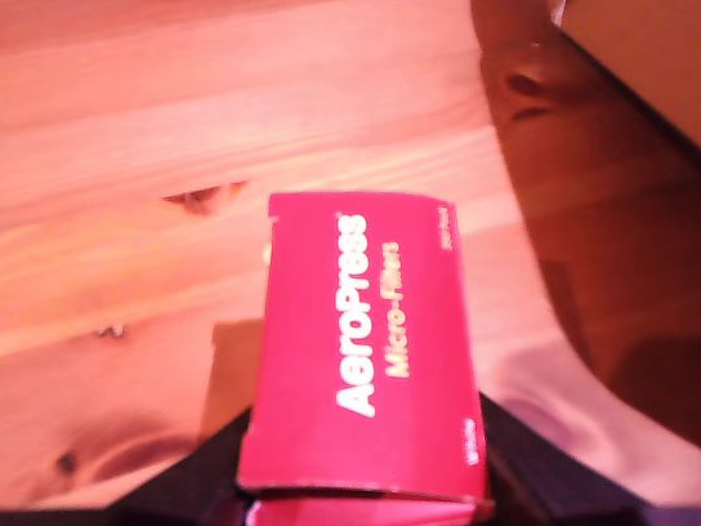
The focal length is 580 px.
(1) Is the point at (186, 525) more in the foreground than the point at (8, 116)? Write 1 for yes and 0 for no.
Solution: 1
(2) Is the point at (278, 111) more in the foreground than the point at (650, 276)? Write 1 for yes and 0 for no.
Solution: 0
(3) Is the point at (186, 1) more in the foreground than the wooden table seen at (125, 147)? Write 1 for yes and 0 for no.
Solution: 0
